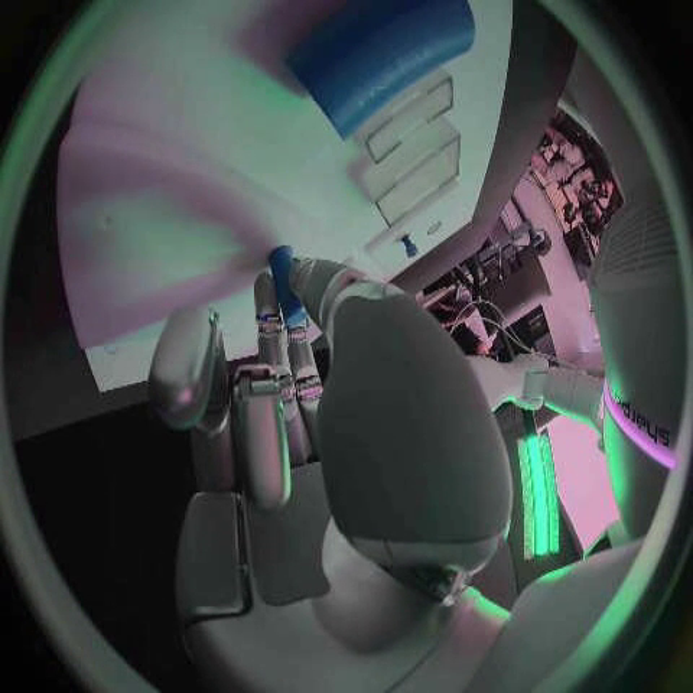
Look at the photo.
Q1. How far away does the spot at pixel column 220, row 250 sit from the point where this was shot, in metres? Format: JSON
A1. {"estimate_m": 0.092}

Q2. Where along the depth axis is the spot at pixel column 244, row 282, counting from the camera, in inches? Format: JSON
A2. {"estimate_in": 5.0}

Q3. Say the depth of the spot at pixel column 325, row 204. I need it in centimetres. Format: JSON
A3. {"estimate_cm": 11.1}

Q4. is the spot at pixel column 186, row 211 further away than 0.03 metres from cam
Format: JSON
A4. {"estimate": true}

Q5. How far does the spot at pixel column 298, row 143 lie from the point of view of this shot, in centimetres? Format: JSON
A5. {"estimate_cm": 7.0}

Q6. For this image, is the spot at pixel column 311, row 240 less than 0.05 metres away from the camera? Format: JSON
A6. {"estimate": false}

